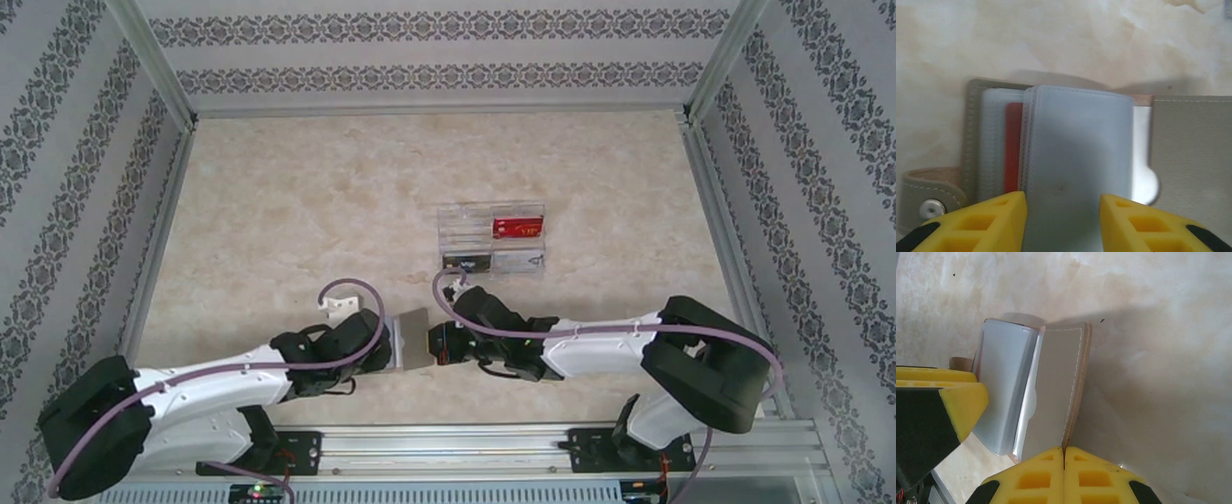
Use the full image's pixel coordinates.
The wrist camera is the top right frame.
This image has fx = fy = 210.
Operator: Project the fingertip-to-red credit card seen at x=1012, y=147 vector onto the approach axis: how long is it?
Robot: 26 mm
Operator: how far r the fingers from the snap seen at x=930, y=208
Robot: 59 mm
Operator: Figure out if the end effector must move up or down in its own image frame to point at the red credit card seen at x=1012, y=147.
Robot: up
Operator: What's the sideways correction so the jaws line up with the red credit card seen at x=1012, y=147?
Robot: left by 27 mm
